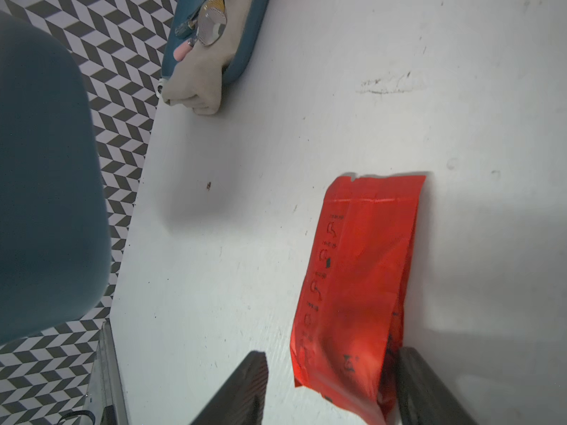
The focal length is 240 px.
**Question:** Can you tell if the spot at pixel (132, 263) is more than 90 cm away from the camera?
**Answer:** no

**Question:** Work out whether the spot at pixel (563, 273) or the spot at pixel (191, 145) is the more distant one. Reply in plain English.
**Answer:** Of the spot at pixel (563, 273) and the spot at pixel (191, 145), the one sitting further away is the spot at pixel (191, 145).

**Question:** Tell me which of the spot at pixel (203, 115) and the spot at pixel (262, 199) is more distant from the lens. Reply in plain English.
**Answer:** Comparing the spot at pixel (203, 115) with the spot at pixel (262, 199), the object at greater depth is the spot at pixel (203, 115).

**Question:** So how far is the spot at pixel (563, 273) from the spot at pixel (191, 145)? Roughly is fine. Reply in plain English.
**Answer:** The straight-line distance between the spot at pixel (563, 273) and the spot at pixel (191, 145) is 34 cm.

